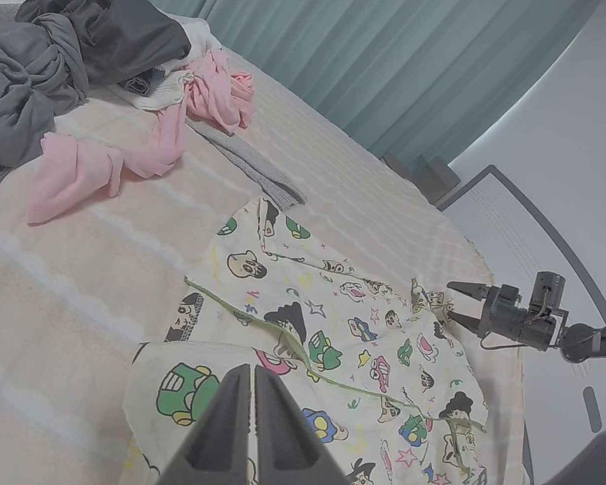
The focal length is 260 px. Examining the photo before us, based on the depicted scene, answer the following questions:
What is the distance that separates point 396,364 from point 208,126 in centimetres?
45.4

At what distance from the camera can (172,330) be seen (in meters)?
0.171

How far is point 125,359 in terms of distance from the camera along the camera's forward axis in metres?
0.135

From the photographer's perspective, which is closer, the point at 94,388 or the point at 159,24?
the point at 94,388

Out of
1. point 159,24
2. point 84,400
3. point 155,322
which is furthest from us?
point 159,24

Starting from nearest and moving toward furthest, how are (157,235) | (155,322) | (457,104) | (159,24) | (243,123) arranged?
1. (155,322)
2. (157,235)
3. (159,24)
4. (243,123)
5. (457,104)

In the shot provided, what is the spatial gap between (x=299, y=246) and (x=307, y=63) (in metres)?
1.294

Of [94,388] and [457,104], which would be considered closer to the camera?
[94,388]

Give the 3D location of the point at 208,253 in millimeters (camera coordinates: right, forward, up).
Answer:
(-89, 231, -11)

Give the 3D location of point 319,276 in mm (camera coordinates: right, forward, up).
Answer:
(21, 334, -44)

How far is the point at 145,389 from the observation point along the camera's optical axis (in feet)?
0.407

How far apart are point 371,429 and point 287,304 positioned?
165 millimetres

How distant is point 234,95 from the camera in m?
0.408

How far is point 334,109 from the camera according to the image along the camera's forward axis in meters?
1.391

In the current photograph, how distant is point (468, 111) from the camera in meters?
1.430

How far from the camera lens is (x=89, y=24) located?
174 millimetres

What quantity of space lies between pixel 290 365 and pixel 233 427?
0.153 metres

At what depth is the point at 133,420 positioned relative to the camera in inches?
4.37

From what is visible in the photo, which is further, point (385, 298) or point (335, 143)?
point (335, 143)

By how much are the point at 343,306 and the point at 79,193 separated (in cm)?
30.7

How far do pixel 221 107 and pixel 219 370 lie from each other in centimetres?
35.3

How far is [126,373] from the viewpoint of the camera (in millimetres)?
131

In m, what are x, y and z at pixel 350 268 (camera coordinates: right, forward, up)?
(0.071, 0.387, -0.038)
